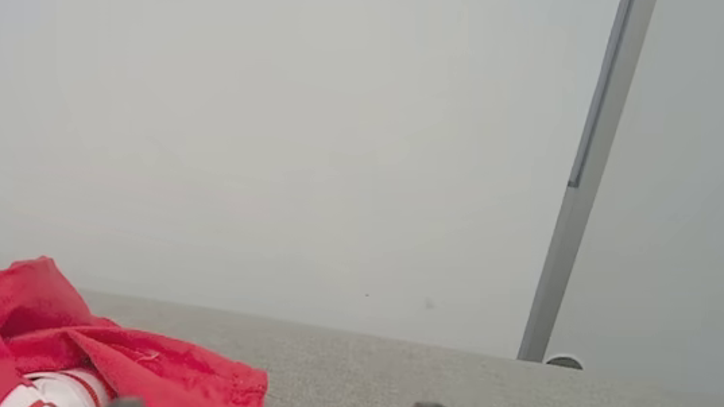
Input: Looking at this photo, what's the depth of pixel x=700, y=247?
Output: 669 millimeters.
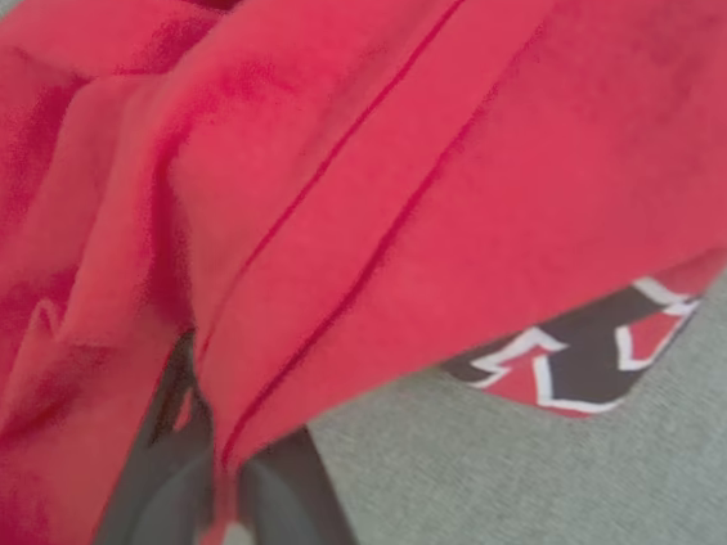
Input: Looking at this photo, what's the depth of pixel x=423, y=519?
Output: 190 millimeters.
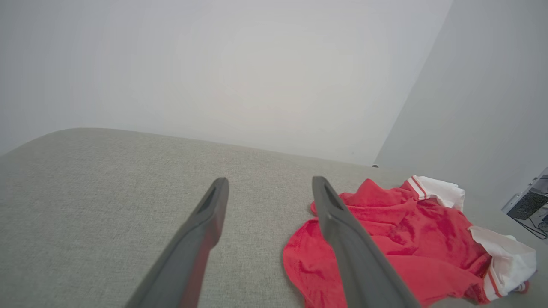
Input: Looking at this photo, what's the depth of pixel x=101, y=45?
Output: 512 millimeters.
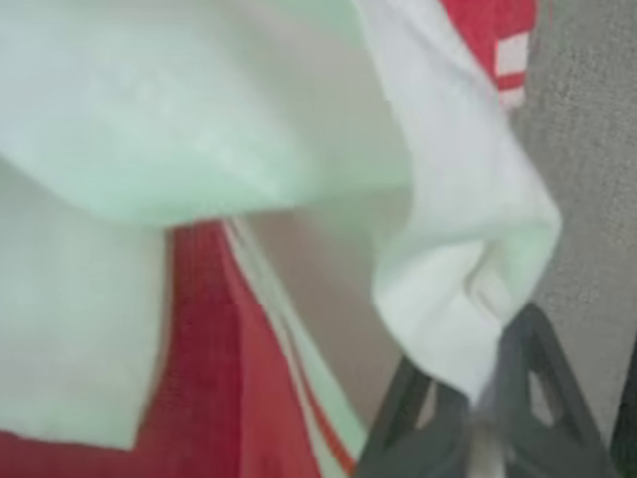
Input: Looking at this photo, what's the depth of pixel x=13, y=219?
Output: 136 millimeters.
